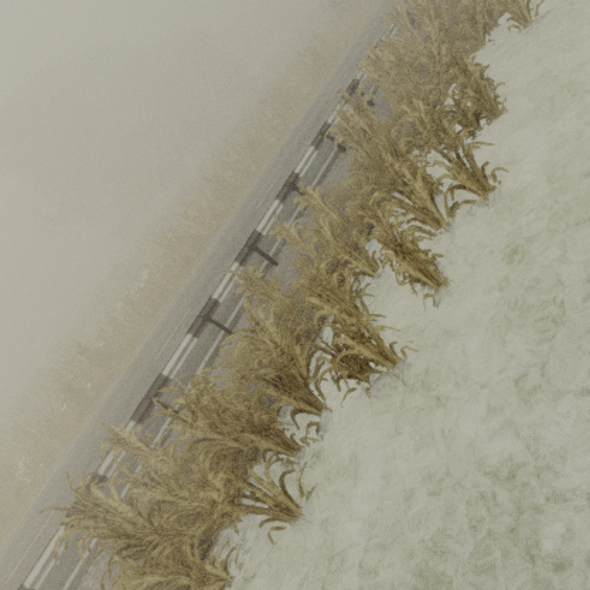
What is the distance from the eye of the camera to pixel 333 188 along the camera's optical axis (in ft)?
33.0

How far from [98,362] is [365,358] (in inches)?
640

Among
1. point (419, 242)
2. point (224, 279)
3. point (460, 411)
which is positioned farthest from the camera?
point (224, 279)

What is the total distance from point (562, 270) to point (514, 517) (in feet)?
9.47

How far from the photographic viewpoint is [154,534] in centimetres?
685

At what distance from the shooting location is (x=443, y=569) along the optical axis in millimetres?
4770

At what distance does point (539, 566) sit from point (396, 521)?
5.70 ft

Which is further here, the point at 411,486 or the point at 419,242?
the point at 419,242

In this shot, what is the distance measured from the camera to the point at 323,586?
19.3 ft

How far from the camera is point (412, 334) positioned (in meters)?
7.10

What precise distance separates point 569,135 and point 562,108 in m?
0.88

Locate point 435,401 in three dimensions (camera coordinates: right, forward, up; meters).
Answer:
(1.85, 6.01, -1.35)

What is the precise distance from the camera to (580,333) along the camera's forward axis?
15.8ft

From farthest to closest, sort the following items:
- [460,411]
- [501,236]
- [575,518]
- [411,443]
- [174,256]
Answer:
[174,256] > [501,236] > [411,443] > [460,411] > [575,518]

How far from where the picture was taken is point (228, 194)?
885 inches

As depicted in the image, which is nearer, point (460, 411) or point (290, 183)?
point (460, 411)

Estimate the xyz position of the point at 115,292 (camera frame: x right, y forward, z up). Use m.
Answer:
(-12.21, 32.43, 0.44)

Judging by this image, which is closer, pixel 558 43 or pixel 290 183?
pixel 558 43

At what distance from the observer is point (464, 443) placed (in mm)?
5310

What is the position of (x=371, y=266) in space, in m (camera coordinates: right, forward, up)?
(1.30, 7.55, 0.51)

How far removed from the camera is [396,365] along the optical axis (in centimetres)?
616
